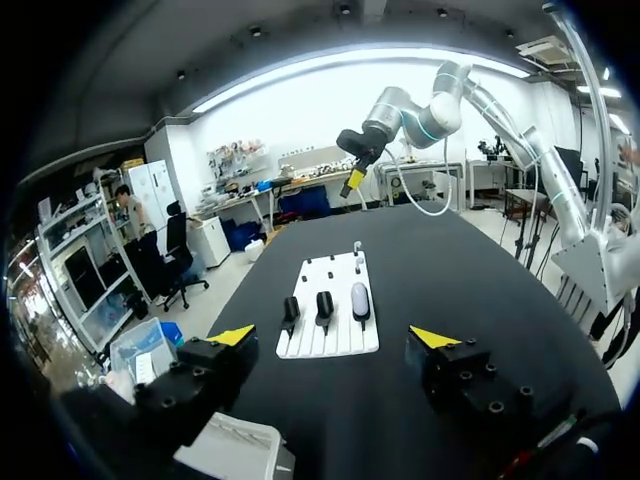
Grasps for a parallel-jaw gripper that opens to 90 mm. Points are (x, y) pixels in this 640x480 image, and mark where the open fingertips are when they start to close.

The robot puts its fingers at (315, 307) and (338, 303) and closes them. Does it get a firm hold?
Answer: Yes

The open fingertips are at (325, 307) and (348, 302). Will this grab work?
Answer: No

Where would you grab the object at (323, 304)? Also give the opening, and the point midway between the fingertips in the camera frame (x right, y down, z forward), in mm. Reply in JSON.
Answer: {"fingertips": [[313, 318], [341, 315]], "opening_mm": 48, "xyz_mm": [-13, 109, 339]}

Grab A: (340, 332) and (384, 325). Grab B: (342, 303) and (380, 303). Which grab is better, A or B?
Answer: B

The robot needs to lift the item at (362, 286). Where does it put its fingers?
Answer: [[346, 308], [375, 306]]

